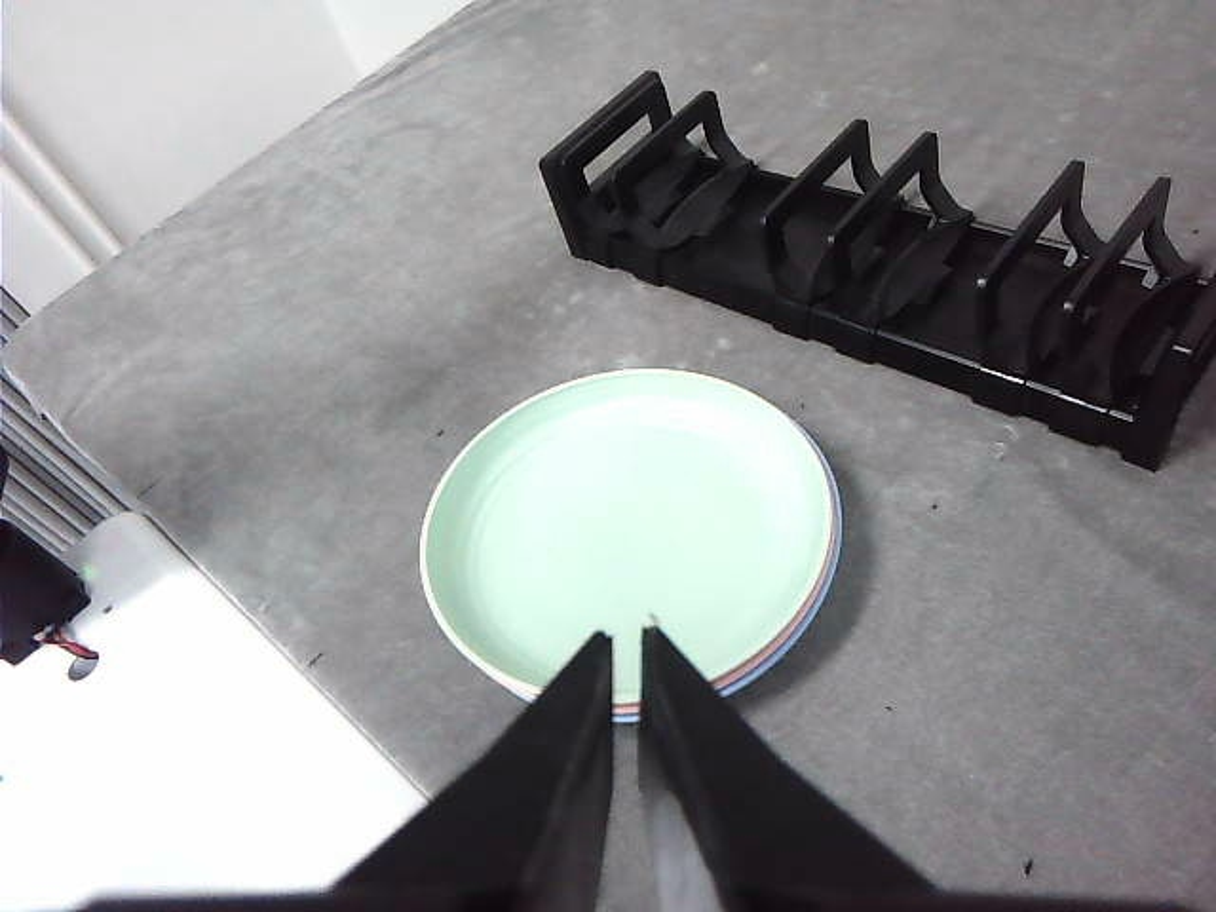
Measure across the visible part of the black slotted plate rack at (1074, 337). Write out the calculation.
Real size ~ 12.7 cm
Edge pixels: (842, 352), (923, 133)
Size in pixels = sqrt((923 - 842)**2 + (352 - 133)**2) = 233 px
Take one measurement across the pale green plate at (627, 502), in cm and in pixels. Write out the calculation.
Real size ~ 20.5 cm
Edge pixels: (425, 592), (834, 488)
Size in pixels = sqrt((834 - 425)**2 + (592 - 488)**2) = 422 px
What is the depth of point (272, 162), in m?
0.860
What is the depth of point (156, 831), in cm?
41.8
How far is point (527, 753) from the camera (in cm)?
8.7
